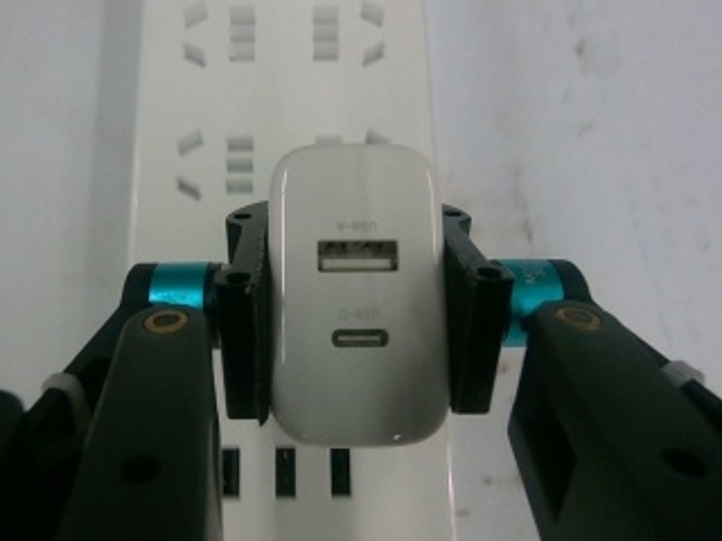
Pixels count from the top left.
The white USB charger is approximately 3.3 cm in width.
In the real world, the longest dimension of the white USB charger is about 5.9 cm.
